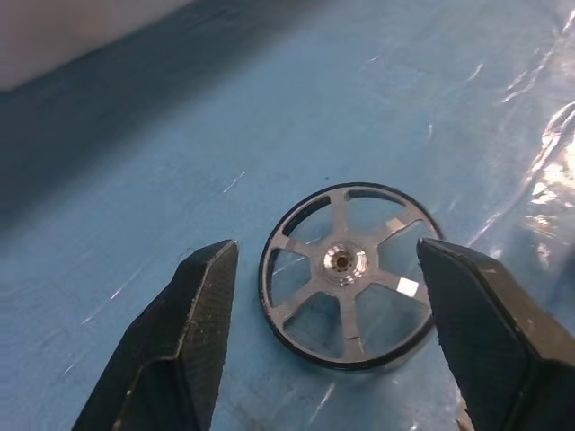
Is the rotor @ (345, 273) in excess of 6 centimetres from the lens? Yes
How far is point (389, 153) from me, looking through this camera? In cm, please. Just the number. 23.1
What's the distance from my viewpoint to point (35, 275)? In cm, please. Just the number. 21.4
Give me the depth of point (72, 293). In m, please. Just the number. 0.201
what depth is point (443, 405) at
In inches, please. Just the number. 5.4
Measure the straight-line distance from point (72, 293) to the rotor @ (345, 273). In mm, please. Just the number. 158
